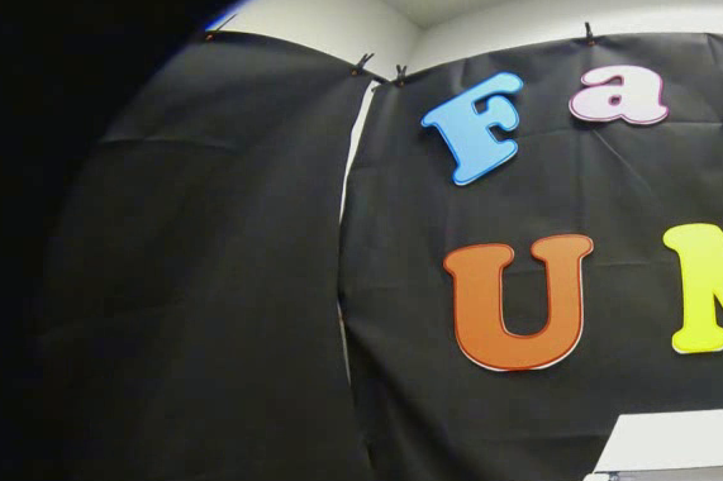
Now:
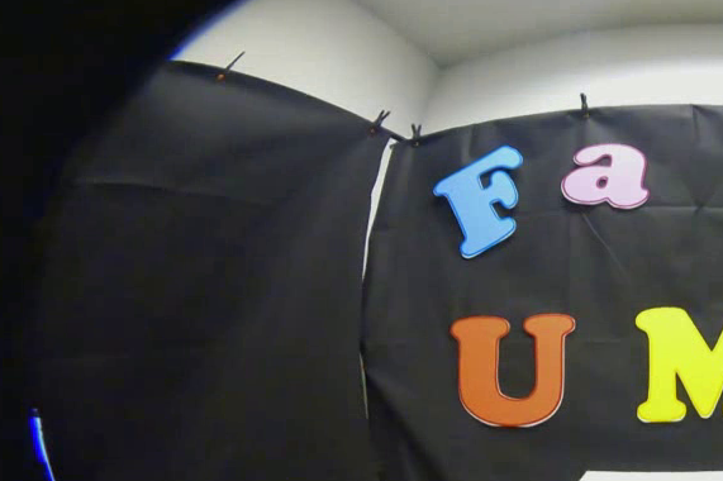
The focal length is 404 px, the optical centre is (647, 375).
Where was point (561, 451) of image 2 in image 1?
[583, 396]
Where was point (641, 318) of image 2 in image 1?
[669, 236]
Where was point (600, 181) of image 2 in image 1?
[613, 99]
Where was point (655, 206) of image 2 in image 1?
[676, 123]
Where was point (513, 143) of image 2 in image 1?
[511, 70]
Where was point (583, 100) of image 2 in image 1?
[587, 29]
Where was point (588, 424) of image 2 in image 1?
[613, 361]
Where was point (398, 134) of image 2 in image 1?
[381, 77]
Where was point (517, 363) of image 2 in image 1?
[525, 295]
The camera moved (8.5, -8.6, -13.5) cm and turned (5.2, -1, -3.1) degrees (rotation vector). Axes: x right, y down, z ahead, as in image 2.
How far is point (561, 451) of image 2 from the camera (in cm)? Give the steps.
Match in image 1: (583, 396)
Lens distortion: too large to triangulate
Depth: about 89.1 cm
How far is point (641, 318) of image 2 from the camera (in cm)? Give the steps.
Match in image 1: (669, 236)
Lens distortion: too large to triangulate
Depth: about 90.8 cm
